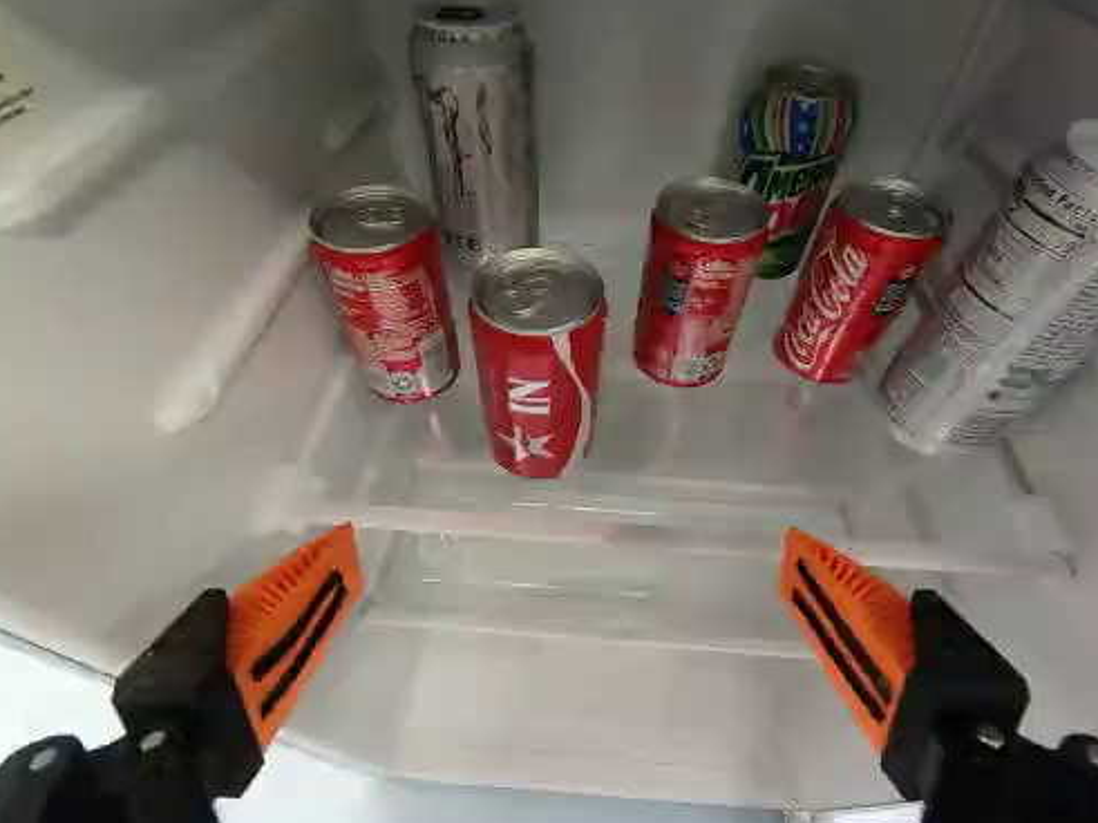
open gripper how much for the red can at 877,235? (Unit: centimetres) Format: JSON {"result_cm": 5.4}
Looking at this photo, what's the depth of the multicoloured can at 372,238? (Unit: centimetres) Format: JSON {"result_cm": 23.5}
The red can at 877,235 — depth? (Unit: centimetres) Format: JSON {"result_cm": 25.2}
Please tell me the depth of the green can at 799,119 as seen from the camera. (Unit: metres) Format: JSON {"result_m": 0.300}
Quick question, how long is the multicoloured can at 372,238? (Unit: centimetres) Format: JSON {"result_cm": 11.1}
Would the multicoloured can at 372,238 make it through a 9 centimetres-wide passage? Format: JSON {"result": true}
